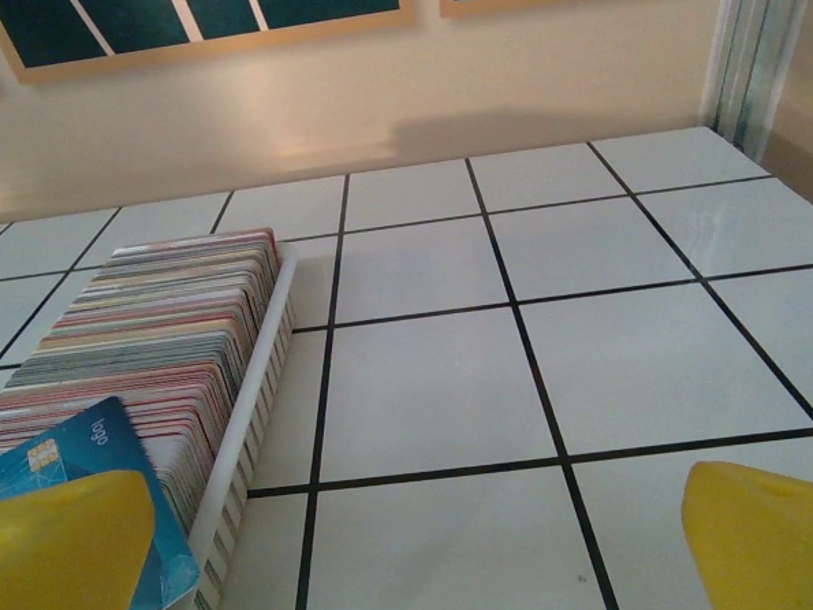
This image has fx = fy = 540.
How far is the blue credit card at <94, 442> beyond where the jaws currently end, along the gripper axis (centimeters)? 6.4
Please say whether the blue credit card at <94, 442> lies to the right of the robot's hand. No
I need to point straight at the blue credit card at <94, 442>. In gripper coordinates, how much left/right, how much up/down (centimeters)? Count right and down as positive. [-10.0, 4.5]
